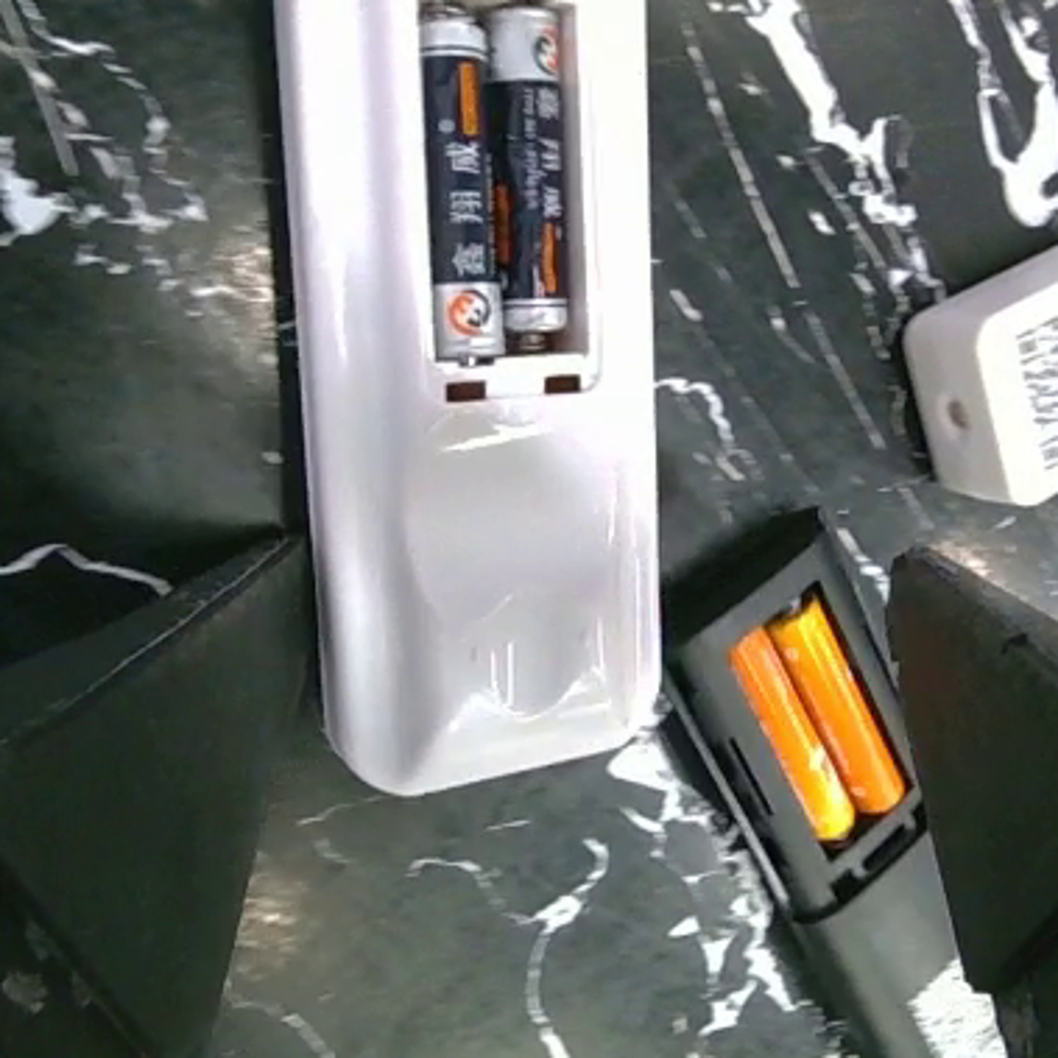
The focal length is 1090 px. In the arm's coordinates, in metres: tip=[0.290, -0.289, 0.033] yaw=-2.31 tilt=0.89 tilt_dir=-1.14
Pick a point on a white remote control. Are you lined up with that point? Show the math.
White remote control: pixel (448, 509)
Where the gripper would land, going straight down: (586, 572)
Offset right in the picture ~ -0.020 m
Offset up in the picture ~ 0.010 m
Picture right, in the arm's axes = (cos(yaw), sin(yaw)) = (cos(-2.31), sin(-2.31)) = (-0.674, -0.739)
Picture up, in the arm's axes = (-sin(yaw), cos(yaw)) = (0.739, -0.674)
Move = offset right * picture right + offset up * picture up = -0.020 * (-0.674, -0.739) + 0.010 * (0.739, -0.674) = (0.021, 0.008) m
Goal = tip + move = (0.290, -0.289) + (0.021, 0.008) = (0.311, -0.281) m
Length of the move = sqrt(0.021**2 + 0.008**2) = 0.022 m
Lined up (within 0.02 m)? 0.022 >= 0.02, so no
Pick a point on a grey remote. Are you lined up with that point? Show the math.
Grey remote: pixel (816, 732)
Where the gripper would land, going straight down: (586, 572)
Offset right in the picture ~ 0.047 m
Offset up in the picture ~ -0.033 m
Picture right, in the arm's axes = (cos(yaw), sin(yaw)) = (cos(-2.31), sin(-2.31)) = (-0.674, -0.739)
Picture up, in the arm's axes = (-sin(yaw), cos(yaw)) = (0.739, -0.674)
Move = offset right * picture right + offset up * picture up = 0.047 * (-0.674, -0.739) + (-0.033) * (0.739, -0.674) = (-0.056, -0.012) m
Goal = tip + move = (0.290, -0.289) + (-0.056, -0.012) = (0.234, -0.301) m
Length of the move = sqrt((-0.056)**2 + (-0.012)**2) = 0.057 m
Lined up (within 0.02 m)? 0.057 >= 0.02, so no
